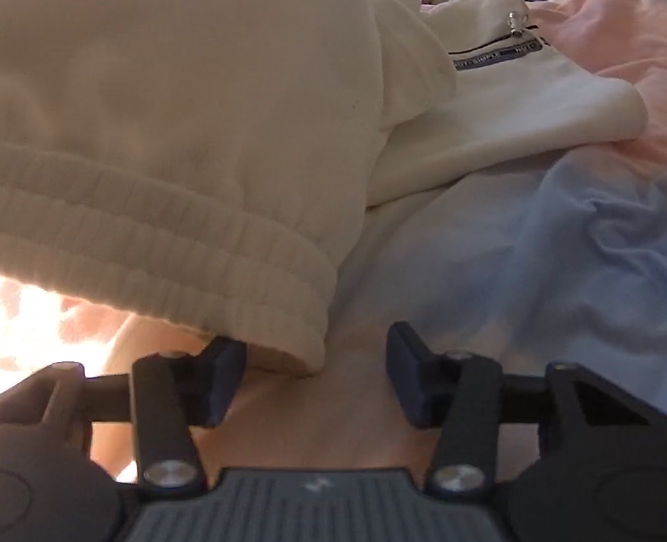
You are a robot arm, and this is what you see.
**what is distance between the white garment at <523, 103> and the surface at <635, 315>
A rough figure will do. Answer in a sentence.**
I'd say 0.17 m.

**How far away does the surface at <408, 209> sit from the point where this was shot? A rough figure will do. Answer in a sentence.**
It's roughly 0.23 m from the lens.

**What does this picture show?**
It shows a robot gripper in front of white clothing lying on soft pink and blue fabric.

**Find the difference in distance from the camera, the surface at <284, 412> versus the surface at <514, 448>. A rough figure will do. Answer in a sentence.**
I'd say 0.03 m.

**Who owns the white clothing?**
The photo can't tell me who owns it.

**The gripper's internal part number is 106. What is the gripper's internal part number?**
The gripper's internal part number is 106.

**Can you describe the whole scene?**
White clothing, including a piece with a gathered elastic band, lies on rumpled fabric in pink and blue tones. A dark gripper with two jaws reaches in from the bottom edge. Bright light falls on the fabric at the left.

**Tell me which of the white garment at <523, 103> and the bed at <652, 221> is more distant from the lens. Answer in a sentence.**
The white garment is farther.

